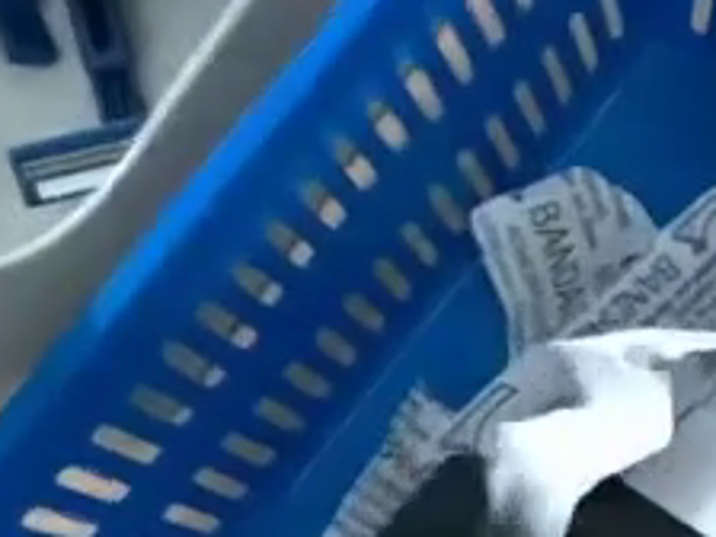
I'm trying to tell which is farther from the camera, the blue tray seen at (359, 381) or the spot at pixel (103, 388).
The blue tray seen at (359, 381) is deeper.
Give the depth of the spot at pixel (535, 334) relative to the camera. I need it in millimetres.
The depth is 164 millimetres.
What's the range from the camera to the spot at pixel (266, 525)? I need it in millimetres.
Roughly 170 millimetres.
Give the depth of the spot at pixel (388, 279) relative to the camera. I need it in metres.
The spot at pixel (388, 279) sits about 0.166 metres away.
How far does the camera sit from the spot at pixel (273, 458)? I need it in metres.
The depth is 0.168 metres.
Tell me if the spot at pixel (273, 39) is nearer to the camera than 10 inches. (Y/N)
Y.
